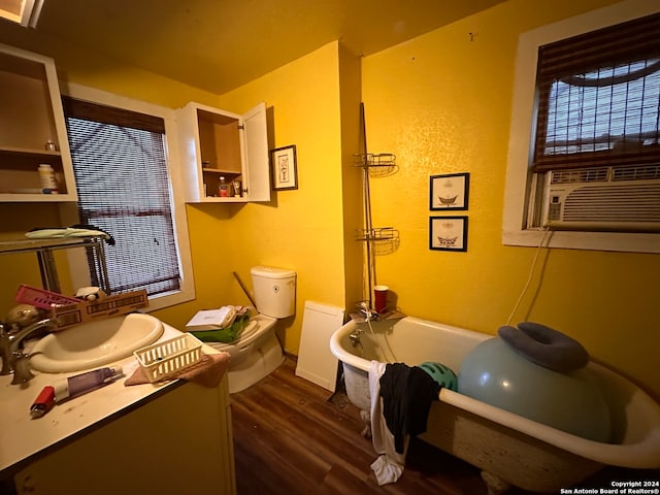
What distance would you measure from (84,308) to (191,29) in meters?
1.63

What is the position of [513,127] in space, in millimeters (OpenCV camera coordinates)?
(1042, -684, 1489)

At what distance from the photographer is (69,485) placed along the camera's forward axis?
27.8 inches

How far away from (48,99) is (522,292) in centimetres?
299

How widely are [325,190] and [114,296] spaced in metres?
1.37

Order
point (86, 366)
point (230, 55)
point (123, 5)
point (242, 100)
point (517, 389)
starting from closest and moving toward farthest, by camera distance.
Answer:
point (86, 366), point (517, 389), point (123, 5), point (230, 55), point (242, 100)

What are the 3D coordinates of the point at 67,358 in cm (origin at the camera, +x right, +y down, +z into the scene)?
(-113, 48, 113)

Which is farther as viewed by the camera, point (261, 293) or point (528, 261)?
point (261, 293)

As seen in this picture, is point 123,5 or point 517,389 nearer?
point 517,389

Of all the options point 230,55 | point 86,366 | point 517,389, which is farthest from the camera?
point 230,55

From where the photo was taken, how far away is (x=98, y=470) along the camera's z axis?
0.75 meters

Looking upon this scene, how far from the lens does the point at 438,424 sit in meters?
1.28

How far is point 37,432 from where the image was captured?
2.30 ft

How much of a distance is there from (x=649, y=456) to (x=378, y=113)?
6.88 feet

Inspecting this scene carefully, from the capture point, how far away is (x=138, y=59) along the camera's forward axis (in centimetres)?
184

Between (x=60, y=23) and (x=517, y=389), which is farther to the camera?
(x=60, y=23)

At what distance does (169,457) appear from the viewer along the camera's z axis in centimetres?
91

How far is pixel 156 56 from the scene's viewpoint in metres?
1.81

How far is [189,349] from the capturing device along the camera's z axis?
997 mm

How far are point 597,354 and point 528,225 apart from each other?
2.52 ft

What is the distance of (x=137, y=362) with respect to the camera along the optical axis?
39.5 inches

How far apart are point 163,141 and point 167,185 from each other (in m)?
0.34

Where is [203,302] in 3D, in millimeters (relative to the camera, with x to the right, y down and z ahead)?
(-1181, 516, 2445)
